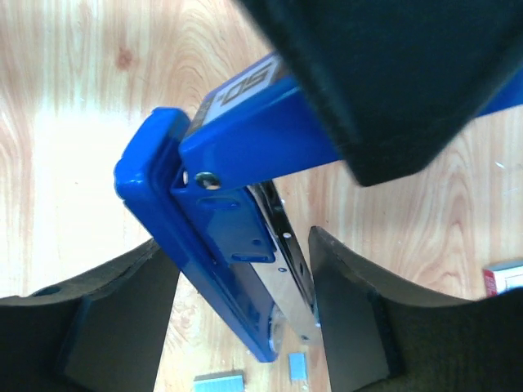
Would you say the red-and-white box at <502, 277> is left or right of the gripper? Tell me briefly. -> The red-and-white box at <502, 277> lies to the gripper's right.
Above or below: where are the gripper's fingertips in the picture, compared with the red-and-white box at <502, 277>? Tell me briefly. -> The gripper's fingertips appear above the red-and-white box at <502, 277> in the picture.
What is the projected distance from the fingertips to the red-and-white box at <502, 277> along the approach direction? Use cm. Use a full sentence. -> In the pointing direction, the distance still to close between the jaws and the red-and-white box at <502, 277> is 2.4 cm.
